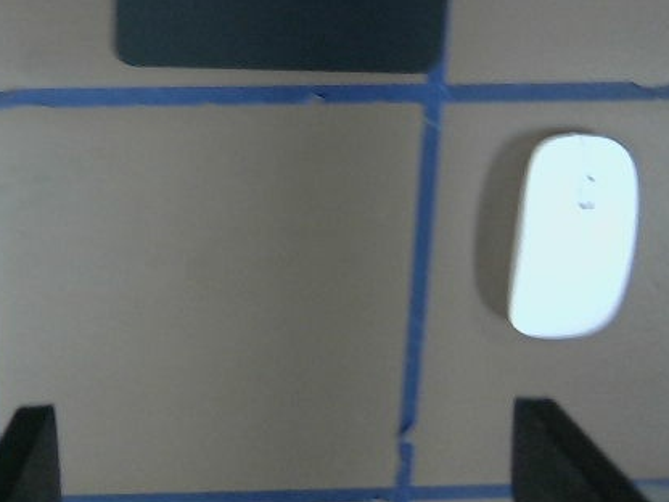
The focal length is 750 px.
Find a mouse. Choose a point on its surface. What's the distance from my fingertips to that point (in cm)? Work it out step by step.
Where the fingertips would meet: at (280, 419), depth ≈ 16.0 cm
Mouse: at (581, 189), depth ≈ 37.3 cm
Ahead = object depth - fingertip depth = 37.3 - 16.0 = 21.3 cm
Right of the fingertips ≈ 16.6 cm
Down from the fingertips ≈ -3.8 cm
Distance = √(ahead² + right² + down²) = √(21.3² + 16.6² + (-3.8)²) = 27.3 cm
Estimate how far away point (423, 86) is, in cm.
38.0
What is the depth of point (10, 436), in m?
0.132
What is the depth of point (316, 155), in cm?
38.7
